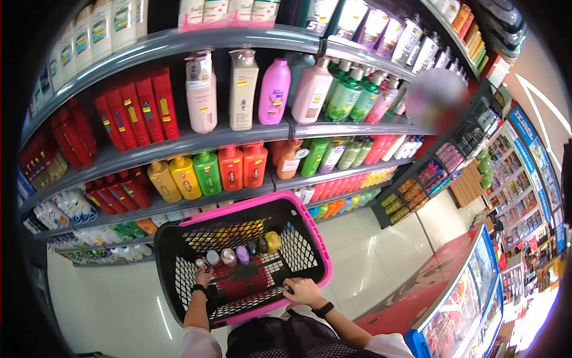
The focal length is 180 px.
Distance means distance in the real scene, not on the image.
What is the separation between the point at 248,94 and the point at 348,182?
0.94 metres

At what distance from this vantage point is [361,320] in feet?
3.51

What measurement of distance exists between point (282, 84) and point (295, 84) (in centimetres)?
11.5

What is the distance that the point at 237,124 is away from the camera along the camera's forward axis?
45.7cm

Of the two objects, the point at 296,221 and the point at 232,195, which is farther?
the point at 232,195

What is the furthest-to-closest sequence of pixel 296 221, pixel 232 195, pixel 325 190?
pixel 325 190 > pixel 232 195 > pixel 296 221

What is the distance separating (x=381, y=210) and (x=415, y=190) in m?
0.50

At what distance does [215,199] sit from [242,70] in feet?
2.01

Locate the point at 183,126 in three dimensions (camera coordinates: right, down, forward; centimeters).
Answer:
(-33.6, -17.2, 44.6)

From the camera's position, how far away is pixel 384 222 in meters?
1.77

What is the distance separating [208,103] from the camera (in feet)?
1.23

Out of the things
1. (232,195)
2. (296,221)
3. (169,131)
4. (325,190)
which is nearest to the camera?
(169,131)

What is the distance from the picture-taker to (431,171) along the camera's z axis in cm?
117.1

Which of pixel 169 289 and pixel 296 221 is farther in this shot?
pixel 296 221

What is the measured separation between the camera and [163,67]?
0.973 ft

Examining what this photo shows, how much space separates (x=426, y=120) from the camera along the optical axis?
1.15 metres

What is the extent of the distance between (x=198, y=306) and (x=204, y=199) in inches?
18.79

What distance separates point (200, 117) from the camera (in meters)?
0.39

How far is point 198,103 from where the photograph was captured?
0.36 m

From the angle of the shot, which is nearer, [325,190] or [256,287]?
[256,287]

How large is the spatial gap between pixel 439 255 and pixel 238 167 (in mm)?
2266

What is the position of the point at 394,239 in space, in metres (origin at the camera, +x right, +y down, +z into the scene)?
(1.000, 0.556, 1.637)

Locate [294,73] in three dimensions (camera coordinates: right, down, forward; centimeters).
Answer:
(-1.0, -35.2, 50.4)
